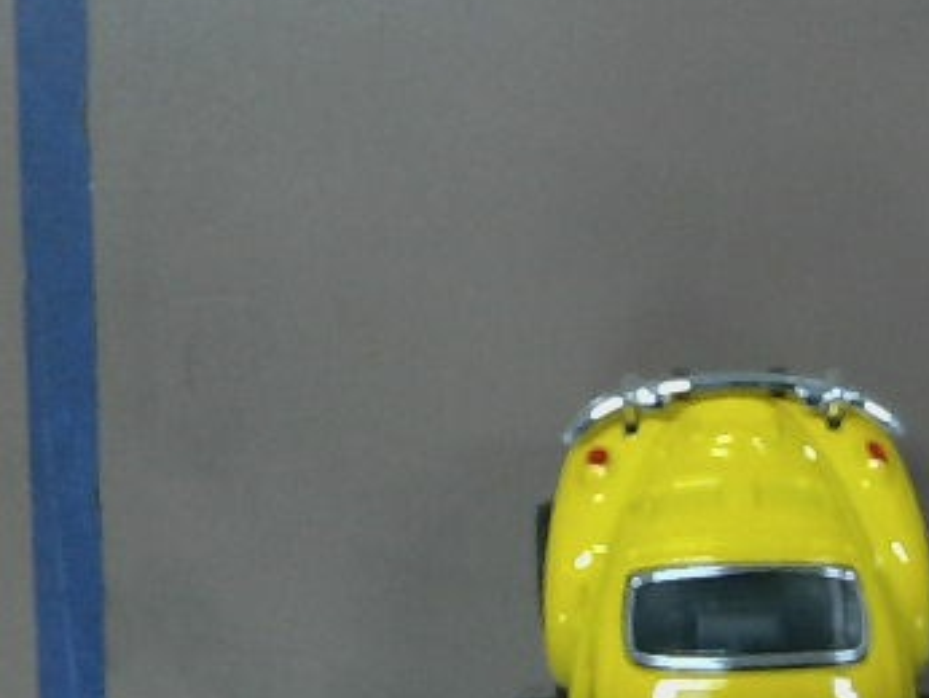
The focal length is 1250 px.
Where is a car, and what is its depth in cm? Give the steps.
Location: (734, 565)
Endpoints: (551, 669), (919, 669)
Size in pixels = 919 - 551 = 368 px
Real size ~ 4.2 cm
Distance = focal length * real size / size in pixels = 1250 * 4.2 / 368 = 14.3 cm
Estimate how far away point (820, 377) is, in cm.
17.9
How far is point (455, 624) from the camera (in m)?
0.184
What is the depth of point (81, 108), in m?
0.175
